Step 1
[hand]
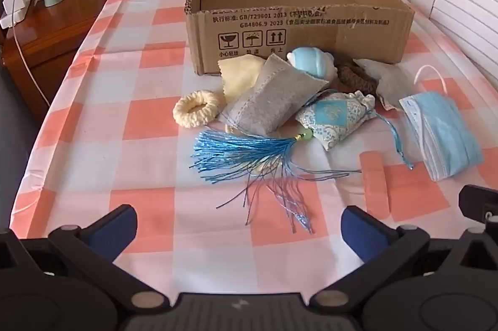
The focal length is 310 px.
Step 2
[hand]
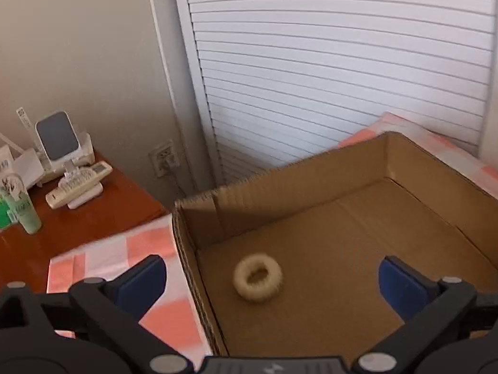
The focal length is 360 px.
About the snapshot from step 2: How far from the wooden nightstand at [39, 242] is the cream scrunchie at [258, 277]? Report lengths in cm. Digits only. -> 41.0
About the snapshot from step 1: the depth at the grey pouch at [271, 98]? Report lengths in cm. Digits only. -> 26.7
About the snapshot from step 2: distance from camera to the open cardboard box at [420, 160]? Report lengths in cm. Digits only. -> 34.9
